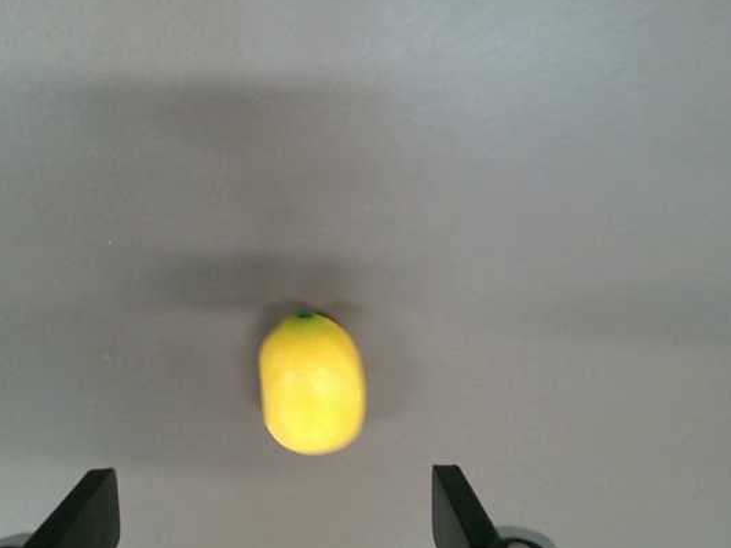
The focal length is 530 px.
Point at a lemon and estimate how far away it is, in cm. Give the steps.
Pixel: (310, 383)
Opposite edges: (307, 311), (318, 454)
Apparent size = sqrt((318 - 307)**2 + (454 - 311)**2) = 143 px
Real size ~ 8.5 cm
Depth = focal length * real size / apparent size = 530 * 8.5 / 143 = 31.5 cm
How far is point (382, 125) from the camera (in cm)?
29.9
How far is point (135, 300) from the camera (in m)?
0.35
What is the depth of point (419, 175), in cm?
30.7
